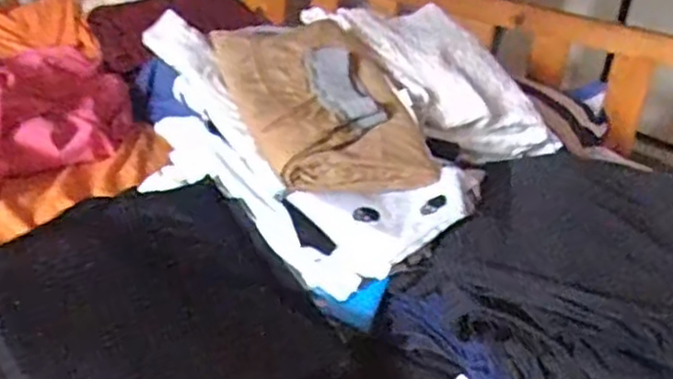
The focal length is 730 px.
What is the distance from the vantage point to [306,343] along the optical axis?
0.57 metres

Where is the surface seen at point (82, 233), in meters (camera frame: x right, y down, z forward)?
(-0.204, 0.035, 0.583)

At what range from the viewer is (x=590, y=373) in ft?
1.78

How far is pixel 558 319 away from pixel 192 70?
38.2 centimetres

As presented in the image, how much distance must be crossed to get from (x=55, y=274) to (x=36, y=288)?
22 millimetres

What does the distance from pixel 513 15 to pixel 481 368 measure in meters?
0.83

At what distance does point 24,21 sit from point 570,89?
3.824 feet

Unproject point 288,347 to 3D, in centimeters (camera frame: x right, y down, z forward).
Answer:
(-3.6, 12.0, 55.6)

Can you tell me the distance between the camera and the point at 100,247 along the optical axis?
0.56 meters

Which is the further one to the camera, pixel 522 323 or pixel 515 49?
pixel 515 49

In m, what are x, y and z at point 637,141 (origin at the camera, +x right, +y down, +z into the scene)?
(0.472, -0.076, 1.158)

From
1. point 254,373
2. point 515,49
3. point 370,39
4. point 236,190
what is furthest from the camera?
point 515,49

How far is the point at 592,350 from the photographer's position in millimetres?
548

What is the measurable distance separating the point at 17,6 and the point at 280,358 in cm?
139.7

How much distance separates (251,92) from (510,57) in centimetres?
76.4

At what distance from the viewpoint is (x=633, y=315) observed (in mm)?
548

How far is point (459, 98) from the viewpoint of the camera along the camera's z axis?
742mm

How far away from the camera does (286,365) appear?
0.54 m

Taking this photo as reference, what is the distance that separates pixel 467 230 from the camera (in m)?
0.60

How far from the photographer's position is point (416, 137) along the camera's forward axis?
2.120 feet

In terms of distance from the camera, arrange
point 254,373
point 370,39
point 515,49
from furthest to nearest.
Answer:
1. point 515,49
2. point 370,39
3. point 254,373

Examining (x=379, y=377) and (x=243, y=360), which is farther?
(x=379, y=377)

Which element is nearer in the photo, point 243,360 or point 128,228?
point 243,360
